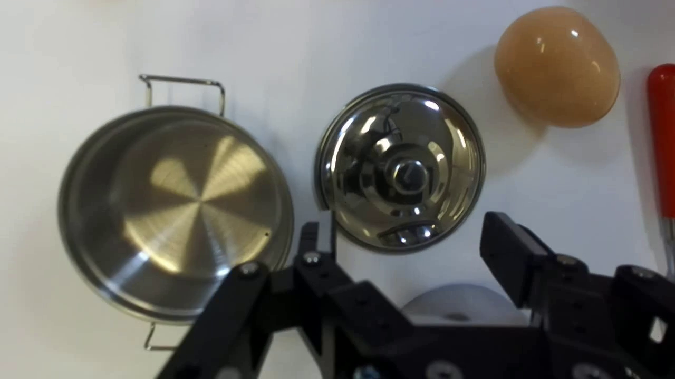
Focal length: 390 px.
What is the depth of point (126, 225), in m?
0.189
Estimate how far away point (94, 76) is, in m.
0.186
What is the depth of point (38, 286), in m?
0.208
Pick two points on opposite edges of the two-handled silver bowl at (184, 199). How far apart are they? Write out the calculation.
True size ≈ 9.5 cm
Edge pixels: (76, 268), (265, 151)
Apparent size = √((265 − 76)² + (268 − 151)²) = 222 px
